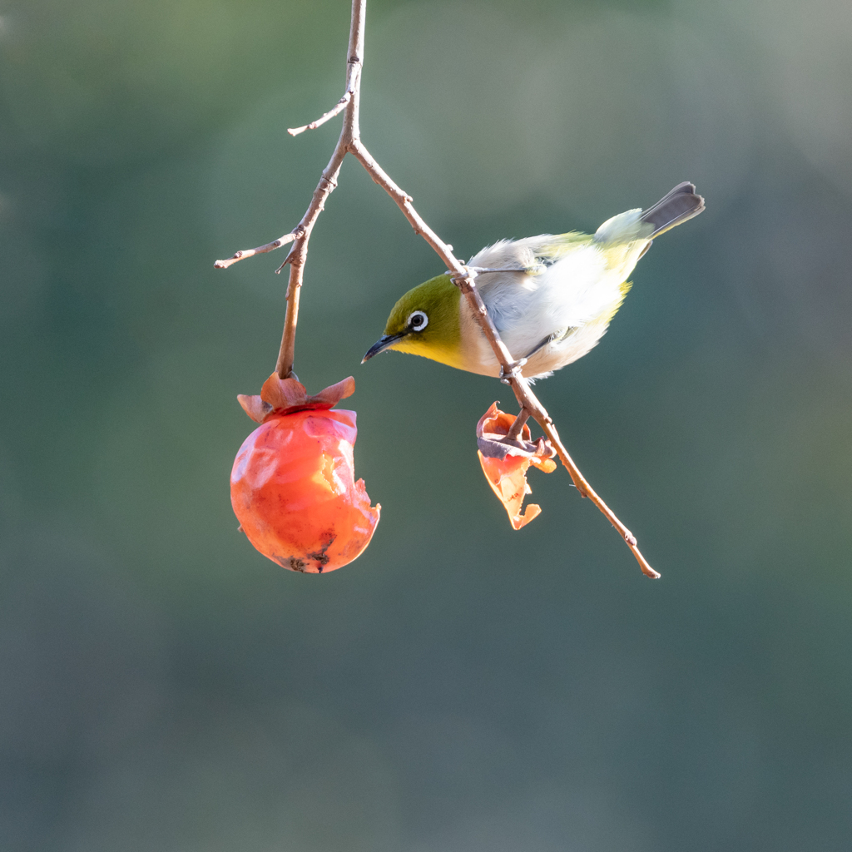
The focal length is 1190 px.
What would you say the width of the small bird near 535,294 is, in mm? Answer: 44
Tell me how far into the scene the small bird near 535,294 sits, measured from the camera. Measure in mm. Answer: 383
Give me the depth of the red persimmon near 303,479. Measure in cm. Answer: 27.6
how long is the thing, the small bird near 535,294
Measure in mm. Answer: 121
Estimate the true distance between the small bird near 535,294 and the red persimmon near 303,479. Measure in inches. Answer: 5.4
